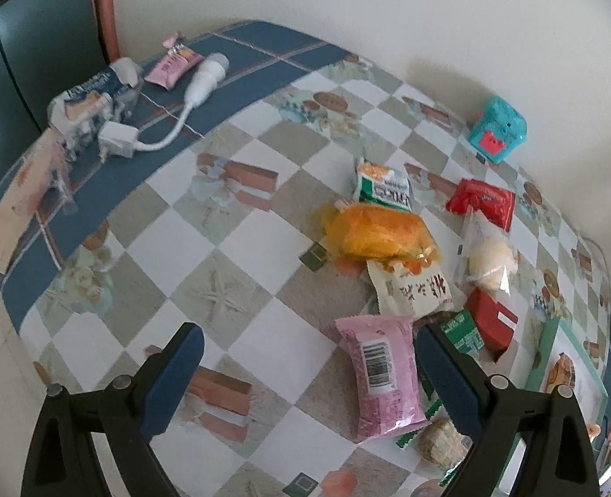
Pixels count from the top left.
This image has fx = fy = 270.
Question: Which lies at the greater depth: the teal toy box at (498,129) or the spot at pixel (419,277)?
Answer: The teal toy box at (498,129) lies farther out.

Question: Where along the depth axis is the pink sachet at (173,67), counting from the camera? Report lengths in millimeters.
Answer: 298 millimeters.

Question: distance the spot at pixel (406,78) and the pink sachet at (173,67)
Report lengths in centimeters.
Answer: Looks like 41.1 centimeters.

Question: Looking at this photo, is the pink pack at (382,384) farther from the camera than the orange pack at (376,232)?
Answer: no

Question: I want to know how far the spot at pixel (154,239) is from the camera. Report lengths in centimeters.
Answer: That's 22.2 centimeters.

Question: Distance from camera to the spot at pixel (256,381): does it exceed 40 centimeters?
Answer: no

